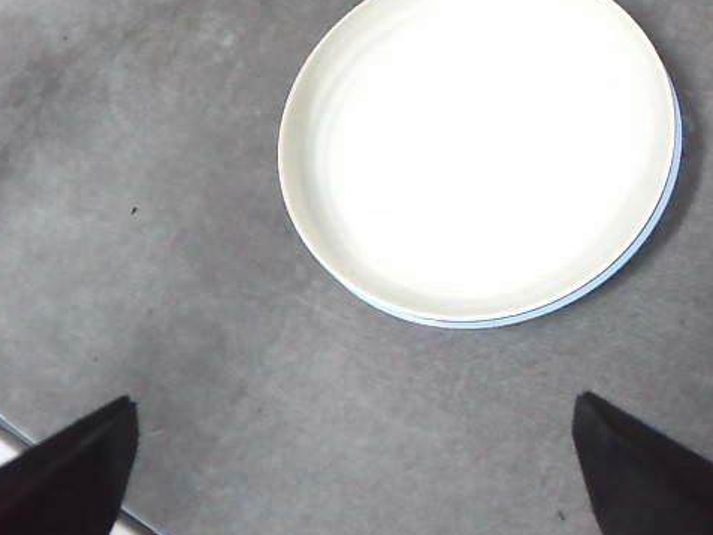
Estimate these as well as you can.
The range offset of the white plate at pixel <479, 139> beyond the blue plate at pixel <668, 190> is 6.0 centimeters.
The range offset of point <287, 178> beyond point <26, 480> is 29.7 centimeters.
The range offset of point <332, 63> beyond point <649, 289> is 9.2 centimeters.
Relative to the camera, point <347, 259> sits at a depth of 36.7 centimeters.
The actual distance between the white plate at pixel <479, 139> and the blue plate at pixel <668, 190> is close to 10.4 centimeters.
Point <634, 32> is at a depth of 34.1 centimeters.
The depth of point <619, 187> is 33.9 centimeters.
